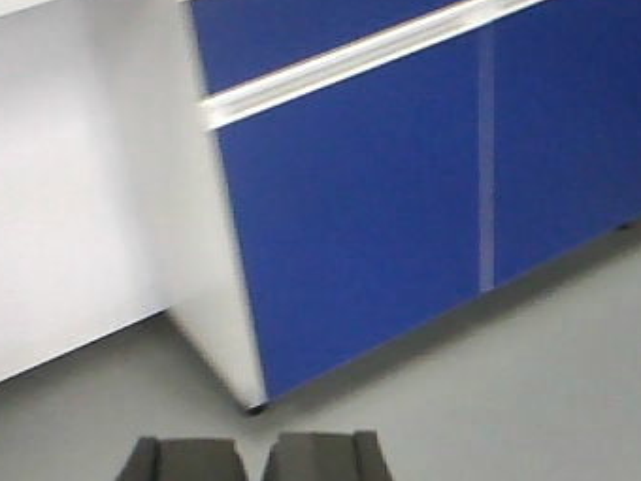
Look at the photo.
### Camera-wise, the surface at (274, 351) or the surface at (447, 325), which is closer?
surface at (274, 351)

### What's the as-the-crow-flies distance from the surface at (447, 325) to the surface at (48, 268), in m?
0.61

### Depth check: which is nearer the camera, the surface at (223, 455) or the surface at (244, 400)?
surface at (223, 455)

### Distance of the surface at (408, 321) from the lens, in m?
1.33

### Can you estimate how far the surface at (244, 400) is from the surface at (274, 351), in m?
0.15

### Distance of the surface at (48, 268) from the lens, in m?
1.37

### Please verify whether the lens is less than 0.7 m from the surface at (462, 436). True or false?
False

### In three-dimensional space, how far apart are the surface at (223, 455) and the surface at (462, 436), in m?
1.18

